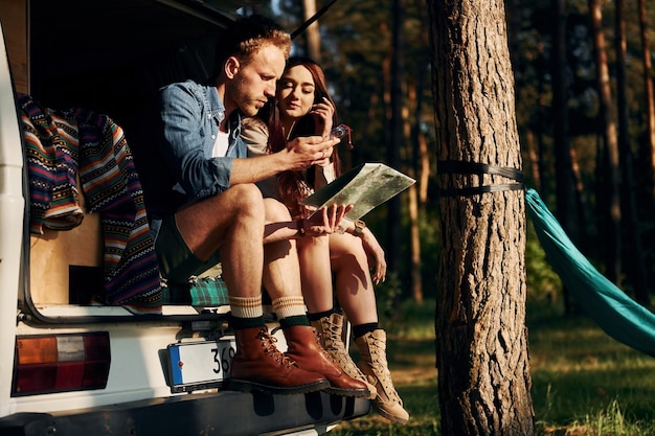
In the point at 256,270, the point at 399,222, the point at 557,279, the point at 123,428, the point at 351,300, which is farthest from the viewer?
the point at 557,279

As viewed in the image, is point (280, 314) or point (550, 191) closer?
point (280, 314)

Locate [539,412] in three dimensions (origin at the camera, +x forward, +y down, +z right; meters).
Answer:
(6.52, 1.24, 1.35)

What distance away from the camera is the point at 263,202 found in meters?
3.81

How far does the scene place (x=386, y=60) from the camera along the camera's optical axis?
3281 cm

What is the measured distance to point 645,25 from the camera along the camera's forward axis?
70.2 feet

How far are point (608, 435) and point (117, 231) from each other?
129 inches

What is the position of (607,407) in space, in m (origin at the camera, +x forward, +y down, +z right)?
(6.65, 1.23, 1.82)

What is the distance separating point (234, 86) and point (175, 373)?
1262mm

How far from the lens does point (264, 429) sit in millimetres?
3600

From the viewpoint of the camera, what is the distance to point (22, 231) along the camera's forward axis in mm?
2967

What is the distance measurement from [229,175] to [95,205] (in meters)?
0.56

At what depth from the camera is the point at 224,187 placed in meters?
3.73

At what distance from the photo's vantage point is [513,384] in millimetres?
4461

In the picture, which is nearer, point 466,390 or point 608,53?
point 466,390

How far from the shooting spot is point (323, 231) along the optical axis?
13.0ft

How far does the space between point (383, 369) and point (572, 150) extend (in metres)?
25.6

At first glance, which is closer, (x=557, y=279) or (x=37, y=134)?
(x=37, y=134)

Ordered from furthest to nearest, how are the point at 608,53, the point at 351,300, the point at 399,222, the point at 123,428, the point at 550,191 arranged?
the point at 550,191 → the point at 608,53 → the point at 399,222 → the point at 351,300 → the point at 123,428

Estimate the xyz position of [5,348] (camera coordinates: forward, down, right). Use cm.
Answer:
(291, 37, -91)

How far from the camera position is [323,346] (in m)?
4.21

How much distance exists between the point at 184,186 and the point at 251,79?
64 cm

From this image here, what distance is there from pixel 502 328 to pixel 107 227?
6.14 feet
